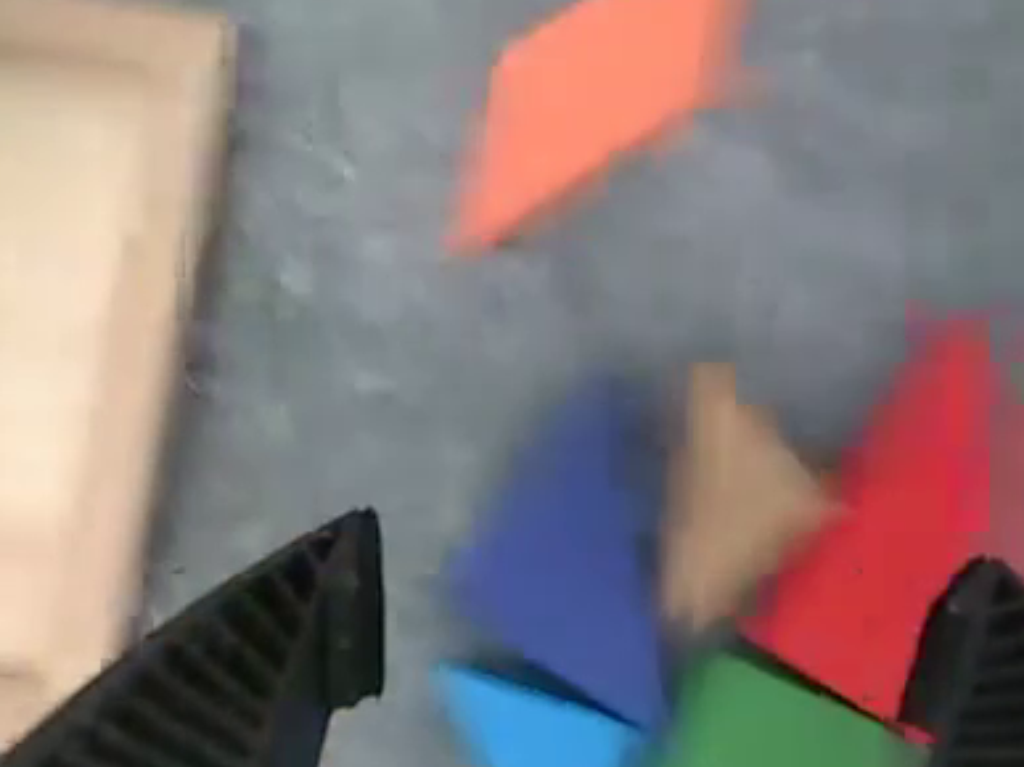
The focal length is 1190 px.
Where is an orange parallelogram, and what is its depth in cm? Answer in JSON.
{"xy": [612, 75], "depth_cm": 19.6}
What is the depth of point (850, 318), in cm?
20.8
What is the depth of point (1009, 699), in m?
0.10
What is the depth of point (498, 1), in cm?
20.0
